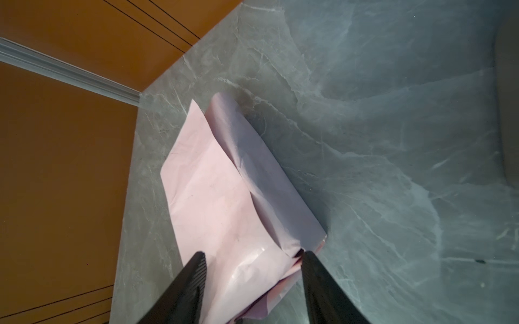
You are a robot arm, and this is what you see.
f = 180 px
[request] How far is the paper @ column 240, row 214 from the end of the gripper fingers? [meters]
[reply] 0.061 m
